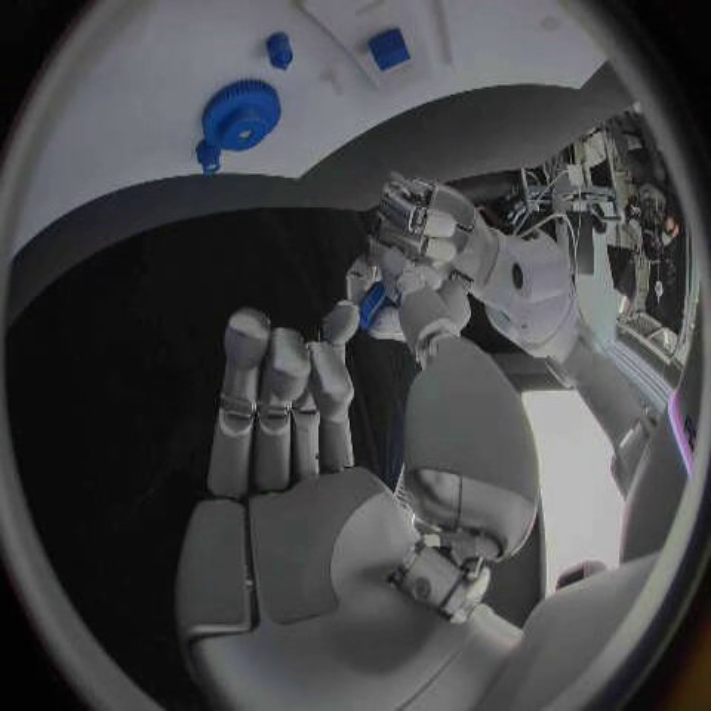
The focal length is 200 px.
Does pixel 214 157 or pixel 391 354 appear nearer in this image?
pixel 214 157

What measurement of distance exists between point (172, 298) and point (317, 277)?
2.079 feet

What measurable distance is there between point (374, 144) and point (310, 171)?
10.3 cm

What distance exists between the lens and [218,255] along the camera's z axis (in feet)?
1.76

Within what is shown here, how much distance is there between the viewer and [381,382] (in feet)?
4.85

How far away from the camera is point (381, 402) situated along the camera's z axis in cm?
147.4

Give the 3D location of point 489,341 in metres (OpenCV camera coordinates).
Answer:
(1.816, -0.145, 2.236)

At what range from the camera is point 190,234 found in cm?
45.2

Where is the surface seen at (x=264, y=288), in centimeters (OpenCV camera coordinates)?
(-31.8, -20.1, 69.3)

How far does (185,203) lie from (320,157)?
0.609 ft

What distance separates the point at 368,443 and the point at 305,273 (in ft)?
3.12

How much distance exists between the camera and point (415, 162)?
32.2cm

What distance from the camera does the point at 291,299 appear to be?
31.46 inches

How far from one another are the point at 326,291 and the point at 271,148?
2.716 ft

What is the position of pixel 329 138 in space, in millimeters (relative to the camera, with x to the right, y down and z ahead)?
(-24, -207, 185)

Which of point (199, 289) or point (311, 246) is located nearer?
point (199, 289)

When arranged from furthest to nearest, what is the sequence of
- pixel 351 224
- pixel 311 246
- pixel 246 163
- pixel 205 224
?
pixel 351 224, pixel 311 246, pixel 205 224, pixel 246 163

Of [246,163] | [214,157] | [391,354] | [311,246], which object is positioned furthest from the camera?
[391,354]

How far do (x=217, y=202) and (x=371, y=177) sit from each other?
303 mm

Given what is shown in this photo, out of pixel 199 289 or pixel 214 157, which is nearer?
pixel 214 157

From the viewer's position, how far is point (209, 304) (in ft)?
1.72

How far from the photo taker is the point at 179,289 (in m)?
0.44

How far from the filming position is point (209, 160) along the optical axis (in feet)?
0.37
